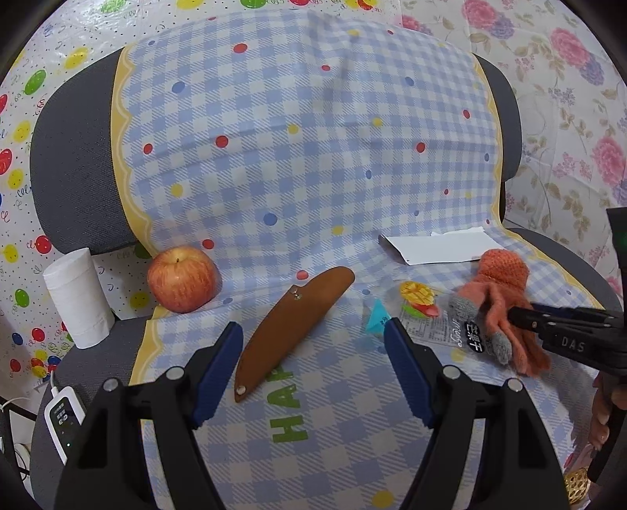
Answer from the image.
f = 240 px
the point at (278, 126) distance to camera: 20.8 centimeters
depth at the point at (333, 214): 28.7 centimeters
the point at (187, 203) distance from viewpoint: 22.7 centimeters
